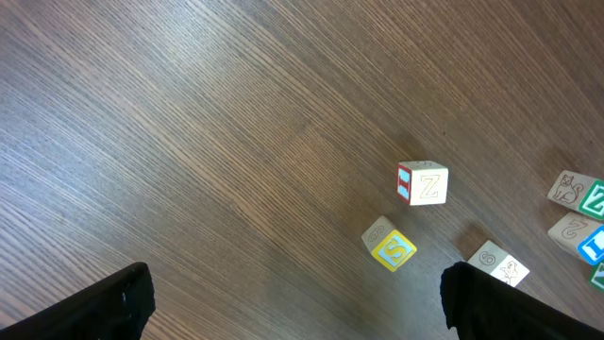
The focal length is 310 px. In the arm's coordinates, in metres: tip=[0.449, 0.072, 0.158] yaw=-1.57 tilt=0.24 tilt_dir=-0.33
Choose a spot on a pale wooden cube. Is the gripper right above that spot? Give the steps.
Pale wooden cube: pixel (422, 182)
Going straight down, the gripper lands at: (285, 165)
Gap right in the image: about 0.107 m
Gap up in the image: about -0.009 m
Image right, in the arm's axes = (cos(yaw), sin(yaw)) = (cos(-1.57), sin(-1.57)) = (0.001, -1.000)
Image up, in the arm's axes = (-sin(yaw), cos(yaw)) = (1.000, 0.001)
Move = gap right * image right + gap up * image up = 0.107 * (0.001, -1.000) + (-0.009) * (1.000, 0.001) = (-0.009, -0.107) m
Target = tip + move = (0.449, 0.072) + (-0.009, -0.107) = (0.440, -0.035) m
Length of the move = sqrt((-0.009)^2 + (-0.107)^2) = 0.107 m
Lined up (within 0.02 m)? 0.107 >= 0.02, so no
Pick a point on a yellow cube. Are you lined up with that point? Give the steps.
Yellow cube: pixel (391, 248)
Going straight down, the gripper lands at: (285, 165)
Gap right in the image: about 0.086 m
Gap up in the image: about -0.065 m
Image right, in the arm's axes = (cos(yaw), sin(yaw)) = (cos(-1.57), sin(-1.57)) = (0.001, -1.000)
Image up, in the arm's axes = (-sin(yaw), cos(yaw)) = (1.000, 0.001)
Move = gap right * image right + gap up * image up = 0.086 * (0.001, -1.000) + (-0.065) * (1.000, 0.001) = (-0.065, -0.086) m
Target = tip + move = (0.449, 0.072) + (-0.065, -0.086) = (0.384, -0.014) m
Length of the move = sqrt((-0.065)^2 + (-0.086)^2) = 0.108 m
Lined up (within 0.02 m)? 0.108 >= 0.02, so no
